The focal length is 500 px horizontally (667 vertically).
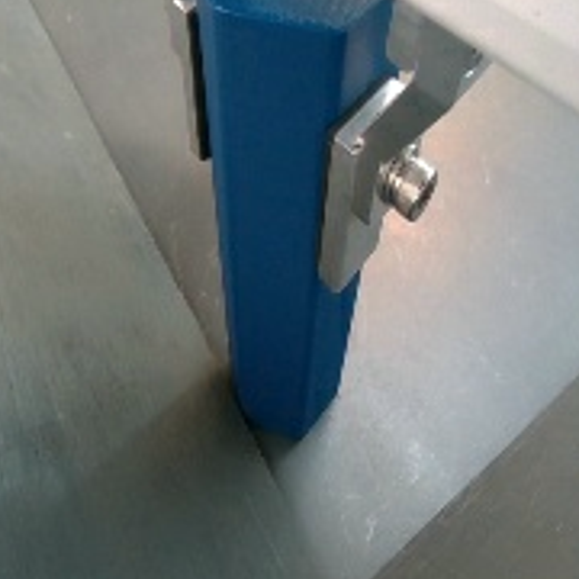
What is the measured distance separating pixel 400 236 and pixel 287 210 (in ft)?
0.490

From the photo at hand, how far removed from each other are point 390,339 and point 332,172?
0.439 ft

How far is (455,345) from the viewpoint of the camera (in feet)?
0.786

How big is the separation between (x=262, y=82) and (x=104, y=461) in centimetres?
9.7

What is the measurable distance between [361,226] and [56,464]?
0.097 m

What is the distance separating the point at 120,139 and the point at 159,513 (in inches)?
7.70

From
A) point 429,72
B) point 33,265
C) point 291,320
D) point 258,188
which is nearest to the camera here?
point 429,72

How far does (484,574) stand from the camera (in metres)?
0.165

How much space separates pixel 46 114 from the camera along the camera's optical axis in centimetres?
25.3

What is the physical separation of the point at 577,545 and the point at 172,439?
0.429ft

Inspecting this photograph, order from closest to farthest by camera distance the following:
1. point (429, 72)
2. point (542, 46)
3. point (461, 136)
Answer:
point (542, 46) < point (429, 72) < point (461, 136)

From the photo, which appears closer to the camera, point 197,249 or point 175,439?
point 175,439

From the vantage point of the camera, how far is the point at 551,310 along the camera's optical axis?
0.249 m

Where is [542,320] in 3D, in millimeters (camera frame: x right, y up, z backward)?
(120, -11, -247)

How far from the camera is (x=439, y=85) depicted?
9.9 centimetres

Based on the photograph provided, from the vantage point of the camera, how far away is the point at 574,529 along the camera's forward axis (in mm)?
164

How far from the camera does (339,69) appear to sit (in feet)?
0.340

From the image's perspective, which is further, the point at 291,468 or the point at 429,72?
the point at 291,468

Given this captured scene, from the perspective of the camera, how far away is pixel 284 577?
17.3 cm

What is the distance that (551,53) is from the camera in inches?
2.47

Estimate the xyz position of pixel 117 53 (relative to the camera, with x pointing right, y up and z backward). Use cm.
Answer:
(-11.6, 12.0, -33.0)

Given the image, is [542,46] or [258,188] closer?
[542,46]

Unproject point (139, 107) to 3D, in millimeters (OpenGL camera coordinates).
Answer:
(-93, 85, -307)
